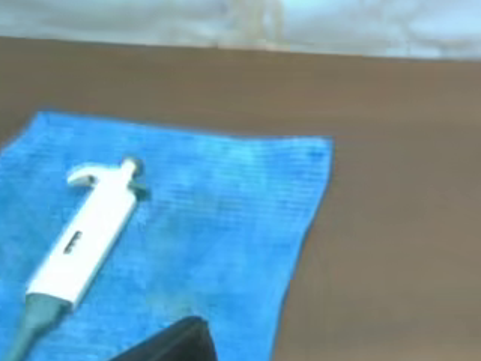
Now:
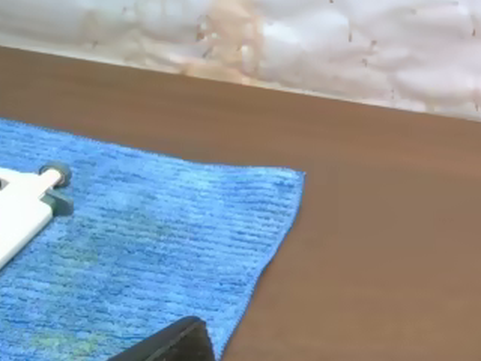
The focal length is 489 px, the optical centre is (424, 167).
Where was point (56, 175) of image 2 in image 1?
[132, 166]
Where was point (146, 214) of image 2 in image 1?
[207, 192]
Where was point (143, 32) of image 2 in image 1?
[175, 13]
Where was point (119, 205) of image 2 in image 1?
[184, 186]
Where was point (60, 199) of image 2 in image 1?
[140, 188]
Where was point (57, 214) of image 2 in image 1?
[140, 200]
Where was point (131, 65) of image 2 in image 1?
[169, 43]
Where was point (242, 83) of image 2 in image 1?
[268, 49]
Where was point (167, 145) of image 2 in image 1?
[213, 123]
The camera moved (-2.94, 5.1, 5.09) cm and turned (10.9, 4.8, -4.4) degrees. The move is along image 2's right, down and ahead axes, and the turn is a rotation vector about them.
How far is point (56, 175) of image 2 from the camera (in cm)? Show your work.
Match in image 1: (132, 166)
Lens distortion: small
With the camera's turn undone = (132, 166) rotated by (-10.9, -4.8, 4.4) degrees = (66, 237)
Shift in y = 237 − 175 = 62 px
Pixels from centre = 237 − 167 = 70 px
Depth = (focal length × move down − pixels from centre × move ahead) ÷ shift = (489 × 5.1 − 70 × 5.09) ÷ 62 = (2493.9 − 356.3) ÷ 62 = 2137.6 ÷ 62 = 34.5 cm
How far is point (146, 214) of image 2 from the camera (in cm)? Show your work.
Match in image 1: (207, 192)
Lens distortion: small
With the camera's turn undone = (207, 192) rotated by (-10.9, -4.8, 4.4) degrees = (144, 271)
Shift in y = 271 − 214 = 57 px
Pixels from centre = 271 − 167 = 104 px
Depth = (focal length × move down − pixels from centre × move ahead) ÷ shift = (489 × 5.1 − 104 × 5.09) ÷ 57 = (2493.9 − 529.36) ÷ 57 = 1964.54 ÷ 57 = 34.5 cm
